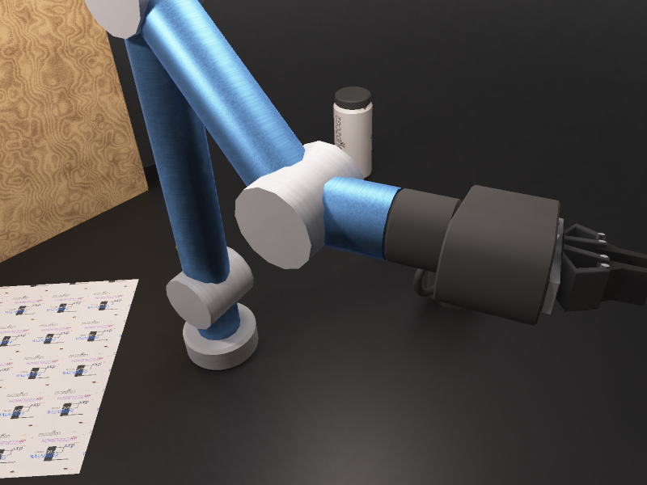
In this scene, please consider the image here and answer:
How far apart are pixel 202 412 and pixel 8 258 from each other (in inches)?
17.34

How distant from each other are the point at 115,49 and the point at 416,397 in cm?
130.2

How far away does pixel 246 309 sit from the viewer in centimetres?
73.2

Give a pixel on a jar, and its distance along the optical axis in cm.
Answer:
(354, 125), 94.1 cm

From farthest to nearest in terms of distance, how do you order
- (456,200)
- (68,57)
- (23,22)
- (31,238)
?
1. (31,238)
2. (68,57)
3. (23,22)
4. (456,200)

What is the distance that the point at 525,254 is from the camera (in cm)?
32.8

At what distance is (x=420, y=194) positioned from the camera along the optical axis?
395mm

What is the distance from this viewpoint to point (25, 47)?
779 mm

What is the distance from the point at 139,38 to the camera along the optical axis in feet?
1.548

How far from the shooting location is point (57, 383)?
69.7 centimetres

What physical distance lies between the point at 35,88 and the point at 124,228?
0.240 metres

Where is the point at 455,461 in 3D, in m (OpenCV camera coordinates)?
(0.134, 0.223, 0.598)

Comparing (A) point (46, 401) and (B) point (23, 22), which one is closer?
(A) point (46, 401)

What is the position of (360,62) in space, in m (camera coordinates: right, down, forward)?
(0.089, -0.433, 1.421)

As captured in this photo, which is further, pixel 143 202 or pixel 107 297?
pixel 143 202

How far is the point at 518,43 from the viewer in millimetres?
1477

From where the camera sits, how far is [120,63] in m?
1.479

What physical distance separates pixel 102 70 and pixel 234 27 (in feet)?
2.827
